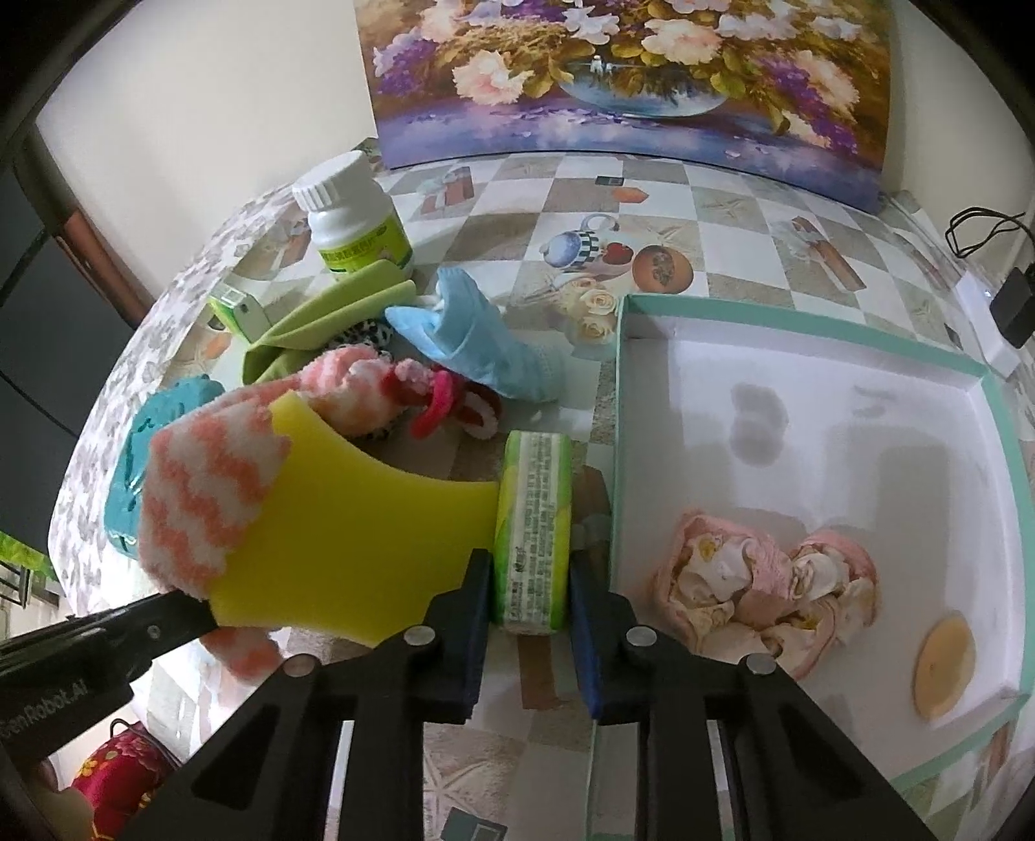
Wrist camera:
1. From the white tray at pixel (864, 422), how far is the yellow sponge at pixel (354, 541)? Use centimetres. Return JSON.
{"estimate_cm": 24.3}
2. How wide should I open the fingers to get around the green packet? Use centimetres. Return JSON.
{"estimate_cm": 2.2}
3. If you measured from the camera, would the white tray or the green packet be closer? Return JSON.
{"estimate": "green packet"}
